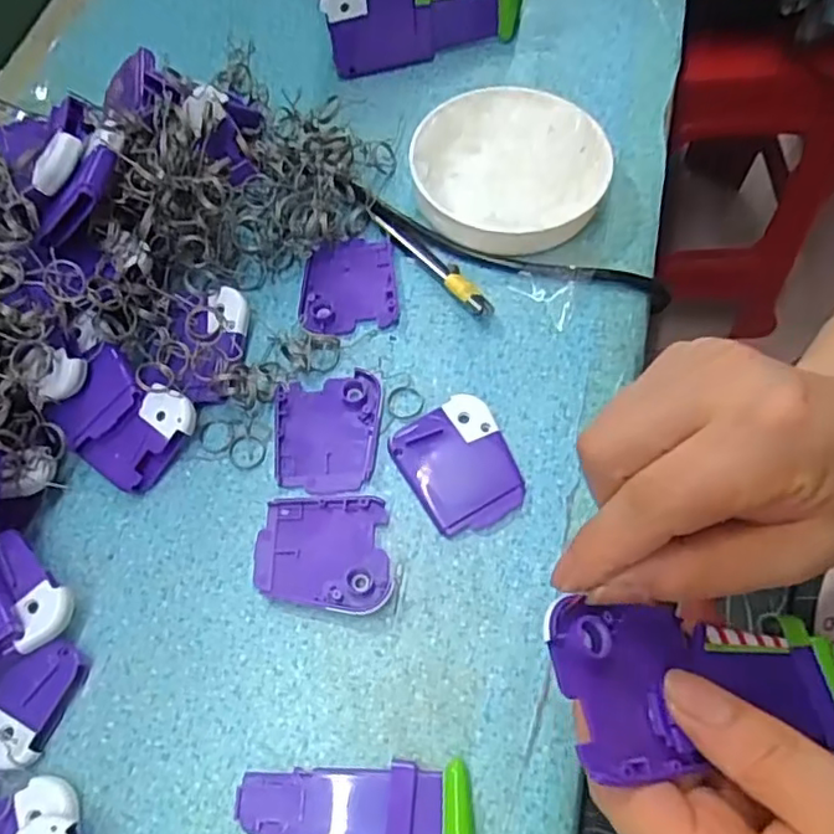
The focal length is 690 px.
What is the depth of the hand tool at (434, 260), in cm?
37.0
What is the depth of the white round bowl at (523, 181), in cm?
38.2
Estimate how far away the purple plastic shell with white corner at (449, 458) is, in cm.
32.6
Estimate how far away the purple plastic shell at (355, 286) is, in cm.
37.4
